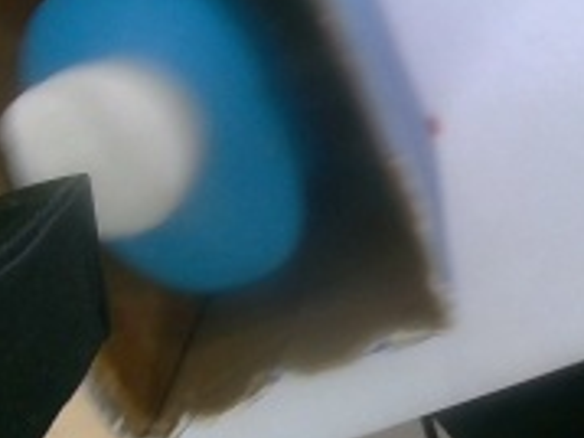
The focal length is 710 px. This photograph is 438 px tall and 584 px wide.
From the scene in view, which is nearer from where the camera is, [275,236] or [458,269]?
[275,236]

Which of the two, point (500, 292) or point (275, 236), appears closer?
point (275, 236)

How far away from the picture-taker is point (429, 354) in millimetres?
365

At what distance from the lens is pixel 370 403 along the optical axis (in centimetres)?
38.0

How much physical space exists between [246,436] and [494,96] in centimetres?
22.4

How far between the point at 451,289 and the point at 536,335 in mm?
51

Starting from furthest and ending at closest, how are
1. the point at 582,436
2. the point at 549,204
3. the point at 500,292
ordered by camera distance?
the point at 582,436 → the point at 500,292 → the point at 549,204

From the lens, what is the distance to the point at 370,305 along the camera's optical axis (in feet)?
0.647

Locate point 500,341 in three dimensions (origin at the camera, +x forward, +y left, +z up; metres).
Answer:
(0.358, -0.107, -0.062)

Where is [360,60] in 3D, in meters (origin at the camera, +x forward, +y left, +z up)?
(0.152, -0.015, 0.035)

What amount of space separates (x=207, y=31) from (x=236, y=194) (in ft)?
0.120

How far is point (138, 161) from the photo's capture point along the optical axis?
13.3 centimetres

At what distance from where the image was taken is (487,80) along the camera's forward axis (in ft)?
1.010

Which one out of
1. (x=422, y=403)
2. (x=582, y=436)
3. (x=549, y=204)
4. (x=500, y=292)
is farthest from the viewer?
(x=582, y=436)

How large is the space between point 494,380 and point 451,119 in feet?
0.465

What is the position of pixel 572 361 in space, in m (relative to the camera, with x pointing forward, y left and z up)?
(0.357, -0.144, -0.073)

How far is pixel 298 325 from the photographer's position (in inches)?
8.49

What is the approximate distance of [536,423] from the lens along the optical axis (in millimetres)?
493

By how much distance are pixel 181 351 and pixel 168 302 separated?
1.6 cm

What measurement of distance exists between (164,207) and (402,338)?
7.5 centimetres

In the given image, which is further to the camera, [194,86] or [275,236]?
[275,236]

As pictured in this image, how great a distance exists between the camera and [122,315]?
21.3 centimetres

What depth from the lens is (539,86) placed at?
12.05 inches
